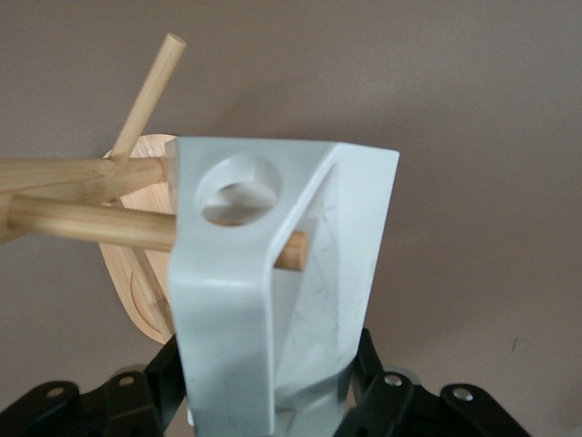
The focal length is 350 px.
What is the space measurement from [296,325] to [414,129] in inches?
12.45

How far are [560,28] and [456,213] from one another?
0.24m

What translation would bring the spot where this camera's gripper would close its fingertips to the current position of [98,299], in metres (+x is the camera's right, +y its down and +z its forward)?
(-0.184, 0.015, 0.183)

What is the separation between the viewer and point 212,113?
1.111 feet

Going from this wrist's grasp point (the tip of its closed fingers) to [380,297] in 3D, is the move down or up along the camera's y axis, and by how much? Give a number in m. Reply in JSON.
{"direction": "down", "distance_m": 0.025}

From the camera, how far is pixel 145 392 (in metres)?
0.10

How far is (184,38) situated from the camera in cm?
32.3

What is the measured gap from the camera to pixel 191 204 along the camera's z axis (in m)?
0.09

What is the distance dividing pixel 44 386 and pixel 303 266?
85 mm

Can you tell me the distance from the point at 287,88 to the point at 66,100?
0.20 meters

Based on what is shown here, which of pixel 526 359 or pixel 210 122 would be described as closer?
pixel 210 122

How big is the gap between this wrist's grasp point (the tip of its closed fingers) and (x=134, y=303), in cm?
23.5

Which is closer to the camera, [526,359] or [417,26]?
[417,26]

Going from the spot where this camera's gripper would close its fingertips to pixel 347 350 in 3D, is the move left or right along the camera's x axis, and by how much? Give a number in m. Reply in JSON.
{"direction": "right", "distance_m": 0.032}

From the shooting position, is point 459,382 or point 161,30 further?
point 459,382

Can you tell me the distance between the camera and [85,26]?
0.30 meters

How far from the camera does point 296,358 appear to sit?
0.14 meters

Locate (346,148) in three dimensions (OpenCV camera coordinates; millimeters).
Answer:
(17, -24, 115)

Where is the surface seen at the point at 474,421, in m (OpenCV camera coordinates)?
(0.047, 0.052, 0.091)

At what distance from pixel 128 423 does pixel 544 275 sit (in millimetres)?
523

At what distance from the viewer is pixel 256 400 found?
10.6 centimetres

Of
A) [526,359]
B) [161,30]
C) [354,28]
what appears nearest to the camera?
[161,30]

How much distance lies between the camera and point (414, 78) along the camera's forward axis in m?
0.38

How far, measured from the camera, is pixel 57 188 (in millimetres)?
119

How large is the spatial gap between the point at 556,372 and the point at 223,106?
22.21 inches

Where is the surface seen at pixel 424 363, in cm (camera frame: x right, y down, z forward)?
(16.5, 17.8, 44.2)

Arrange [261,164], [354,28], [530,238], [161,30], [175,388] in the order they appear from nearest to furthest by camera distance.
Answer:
[261,164], [175,388], [161,30], [354,28], [530,238]
